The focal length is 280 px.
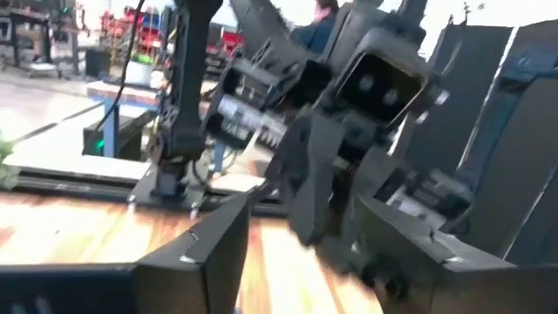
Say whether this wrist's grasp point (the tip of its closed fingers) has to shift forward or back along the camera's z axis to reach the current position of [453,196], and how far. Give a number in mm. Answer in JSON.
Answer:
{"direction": "forward", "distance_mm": 60}

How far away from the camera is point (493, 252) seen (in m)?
1.954

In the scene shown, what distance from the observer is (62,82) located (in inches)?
164.98

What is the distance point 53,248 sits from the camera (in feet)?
1.264

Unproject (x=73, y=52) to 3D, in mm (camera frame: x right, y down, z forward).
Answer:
(-3431, -1767, 4628)

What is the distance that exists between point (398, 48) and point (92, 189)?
54.7 cm

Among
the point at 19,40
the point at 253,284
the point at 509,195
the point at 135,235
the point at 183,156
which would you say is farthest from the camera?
the point at 19,40

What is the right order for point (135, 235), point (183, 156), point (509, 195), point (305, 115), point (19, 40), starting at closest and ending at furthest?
point (305, 115) → point (135, 235) → point (183, 156) → point (509, 195) → point (19, 40)

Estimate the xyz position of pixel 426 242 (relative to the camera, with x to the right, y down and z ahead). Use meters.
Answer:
(0.035, 0.020, 0.068)

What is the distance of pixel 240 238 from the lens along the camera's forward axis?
8.5 centimetres

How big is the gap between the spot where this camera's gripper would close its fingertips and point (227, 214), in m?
0.036

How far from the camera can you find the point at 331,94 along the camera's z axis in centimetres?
18.3

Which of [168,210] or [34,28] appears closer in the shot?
[168,210]

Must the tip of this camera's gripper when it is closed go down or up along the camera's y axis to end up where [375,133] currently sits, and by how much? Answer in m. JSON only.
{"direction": "up", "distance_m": 0.037}

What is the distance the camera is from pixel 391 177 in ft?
0.561

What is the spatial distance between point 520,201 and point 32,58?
20.510ft

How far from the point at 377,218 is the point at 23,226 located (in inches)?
20.81

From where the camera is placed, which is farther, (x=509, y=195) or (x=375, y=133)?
(x=509, y=195)

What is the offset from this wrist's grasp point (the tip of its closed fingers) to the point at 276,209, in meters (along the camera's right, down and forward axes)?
(-0.018, 0.083, 0.464)

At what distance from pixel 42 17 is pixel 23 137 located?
3.060 meters

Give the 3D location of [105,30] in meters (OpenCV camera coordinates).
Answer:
(-3.052, -2.242, 4.878)

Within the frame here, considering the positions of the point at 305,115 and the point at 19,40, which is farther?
the point at 19,40

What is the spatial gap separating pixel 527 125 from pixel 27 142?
3784mm

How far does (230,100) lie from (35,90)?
4.780 meters

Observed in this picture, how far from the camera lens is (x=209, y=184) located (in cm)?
56.6

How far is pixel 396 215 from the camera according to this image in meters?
0.086

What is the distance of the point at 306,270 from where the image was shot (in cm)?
44.7
